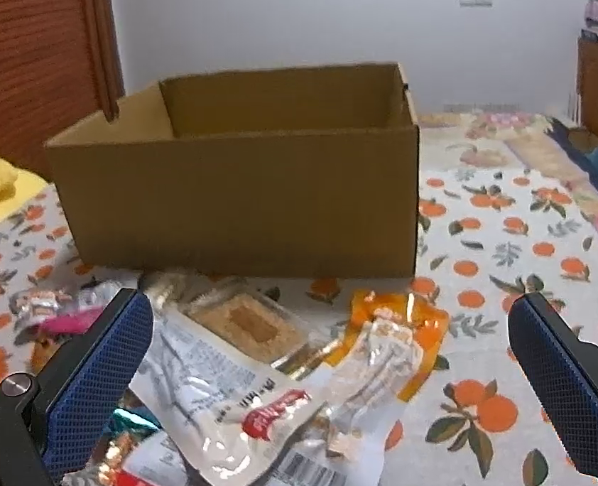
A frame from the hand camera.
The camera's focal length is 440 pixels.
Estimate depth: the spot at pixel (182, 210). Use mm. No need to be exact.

330 mm.

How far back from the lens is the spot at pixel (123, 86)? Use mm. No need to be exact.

About 2318 mm from the camera.

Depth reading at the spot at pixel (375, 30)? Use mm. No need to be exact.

1958 mm, roughly.

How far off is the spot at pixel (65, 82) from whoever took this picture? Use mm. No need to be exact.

Roughly 1109 mm.

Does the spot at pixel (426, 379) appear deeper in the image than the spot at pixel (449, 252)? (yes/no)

no

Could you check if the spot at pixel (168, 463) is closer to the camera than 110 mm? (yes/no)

no

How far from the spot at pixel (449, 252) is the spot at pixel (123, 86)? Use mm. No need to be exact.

Around 2458 mm.

